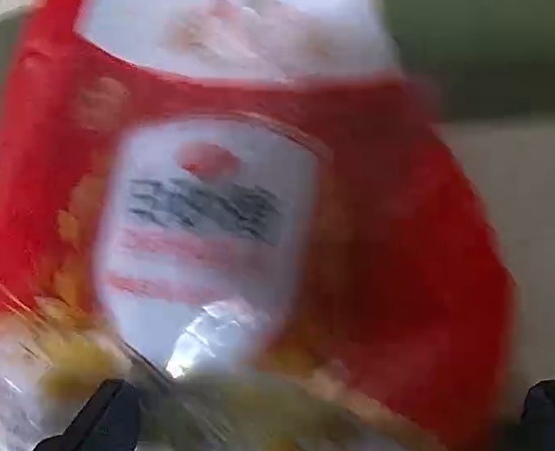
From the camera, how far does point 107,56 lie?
0.175 meters

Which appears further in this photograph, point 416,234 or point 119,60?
point 119,60

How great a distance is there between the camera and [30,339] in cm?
13.4

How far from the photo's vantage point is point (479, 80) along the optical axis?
16.6cm

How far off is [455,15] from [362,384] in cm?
14.0

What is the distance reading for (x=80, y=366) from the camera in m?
0.129

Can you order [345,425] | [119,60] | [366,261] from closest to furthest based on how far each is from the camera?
1. [345,425]
2. [366,261]
3. [119,60]

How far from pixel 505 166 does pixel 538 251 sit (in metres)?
0.031

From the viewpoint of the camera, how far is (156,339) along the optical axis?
0.433 feet

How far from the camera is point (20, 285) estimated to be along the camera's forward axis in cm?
14.2

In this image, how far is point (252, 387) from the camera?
12.6 centimetres

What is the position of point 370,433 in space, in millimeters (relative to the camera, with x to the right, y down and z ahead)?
(23, 54, 121)

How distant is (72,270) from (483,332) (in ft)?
0.398

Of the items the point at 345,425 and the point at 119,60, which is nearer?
the point at 345,425

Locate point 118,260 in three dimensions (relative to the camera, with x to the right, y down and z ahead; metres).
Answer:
(-0.046, 0.010, 0.139)

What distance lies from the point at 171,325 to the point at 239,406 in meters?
0.028

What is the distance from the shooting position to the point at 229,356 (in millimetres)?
129

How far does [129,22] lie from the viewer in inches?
7.13

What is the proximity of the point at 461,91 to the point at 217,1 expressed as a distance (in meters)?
0.098

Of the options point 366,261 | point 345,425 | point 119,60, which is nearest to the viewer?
point 345,425

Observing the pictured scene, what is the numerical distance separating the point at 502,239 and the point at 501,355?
37 mm

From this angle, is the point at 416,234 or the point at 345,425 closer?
the point at 345,425

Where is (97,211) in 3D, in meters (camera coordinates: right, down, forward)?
(-0.055, -0.004, 0.147)
